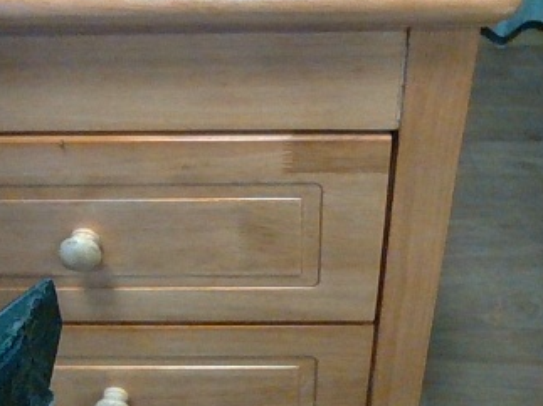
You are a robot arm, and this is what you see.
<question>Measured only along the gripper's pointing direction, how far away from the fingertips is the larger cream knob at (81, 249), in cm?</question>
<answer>23.8 cm</answer>
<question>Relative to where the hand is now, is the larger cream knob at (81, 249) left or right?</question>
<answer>left</answer>
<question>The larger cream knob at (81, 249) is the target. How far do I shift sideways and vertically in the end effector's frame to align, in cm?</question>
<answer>11.9 cm to the left, 18.2 cm down</answer>
